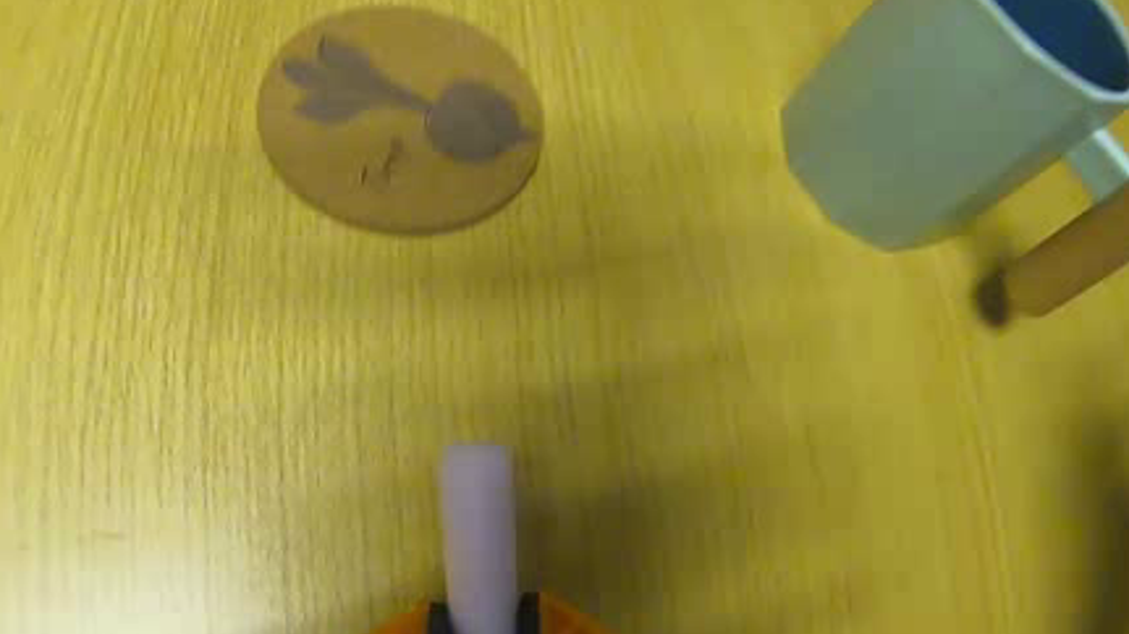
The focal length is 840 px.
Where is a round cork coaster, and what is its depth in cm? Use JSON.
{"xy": [396, 95], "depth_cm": 21.8}
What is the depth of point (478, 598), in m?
0.131
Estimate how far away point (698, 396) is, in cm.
20.4
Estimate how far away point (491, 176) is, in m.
0.213
